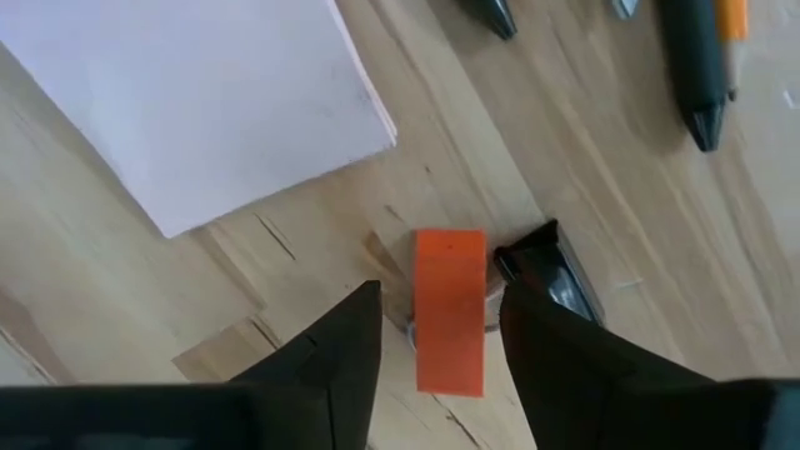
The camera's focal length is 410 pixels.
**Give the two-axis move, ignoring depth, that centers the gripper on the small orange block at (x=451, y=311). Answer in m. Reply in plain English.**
0.001 m right and 0.006 m down in the gripper frame.

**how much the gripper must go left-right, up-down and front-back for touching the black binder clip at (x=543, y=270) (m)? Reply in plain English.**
Move 0.026 m right, 0.006 m up and 0.003 m forward.

